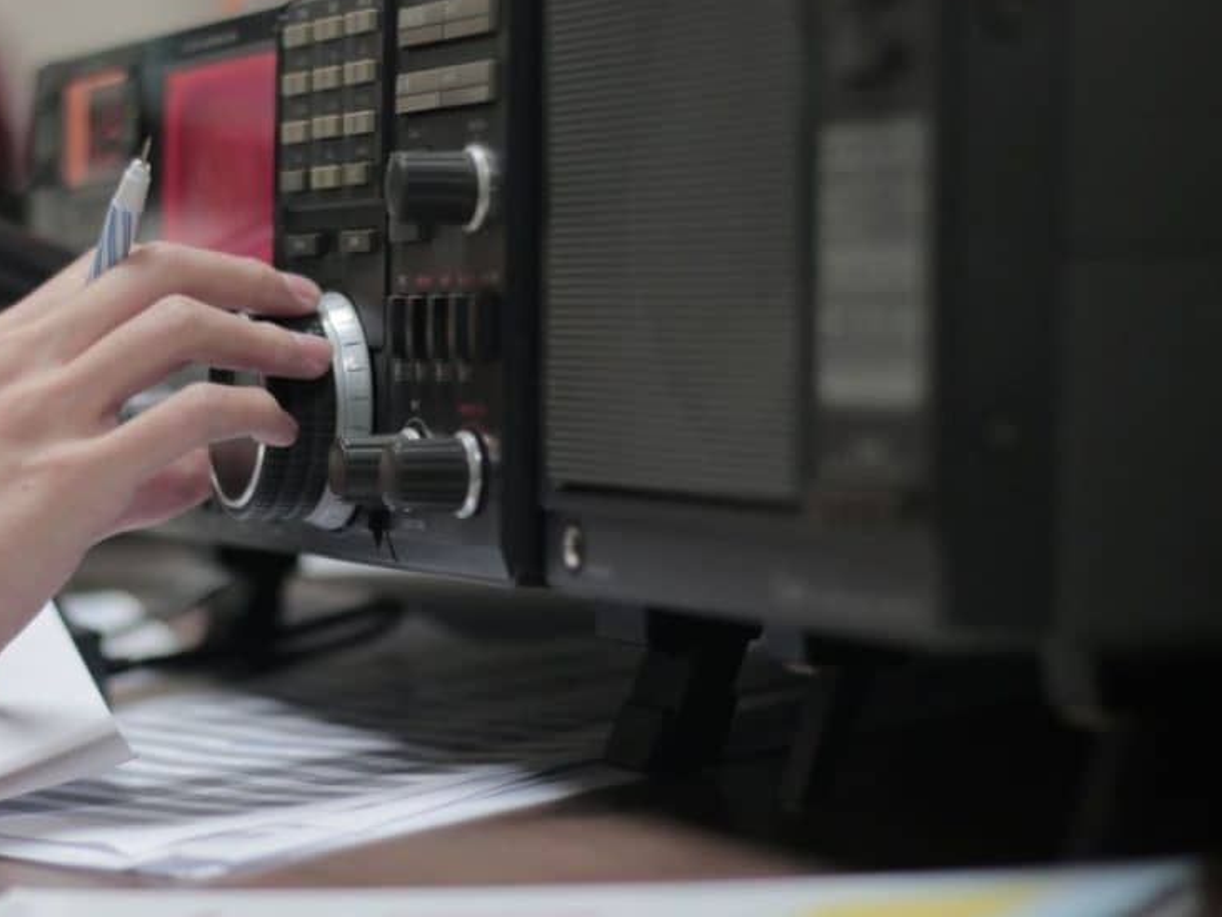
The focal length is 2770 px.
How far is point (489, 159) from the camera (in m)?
0.63
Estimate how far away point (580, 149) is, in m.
0.61
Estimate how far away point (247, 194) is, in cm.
74.1
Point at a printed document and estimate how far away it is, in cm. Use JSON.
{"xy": [320, 757], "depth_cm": 70.1}
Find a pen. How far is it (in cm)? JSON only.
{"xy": [99, 265], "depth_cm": 68.8}
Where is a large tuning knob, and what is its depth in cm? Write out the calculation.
Location: (317, 430)
Edge pixels: (259, 521), (357, 312)
Span in the image = sqrt((357 - 259)^2 + (521 - 312)^2) = 231 px
True span ≈ 5.7 cm
Distance from the camera = focal length * true span / span in the image = 2770 * 5.7 / 231 = 68.4 cm
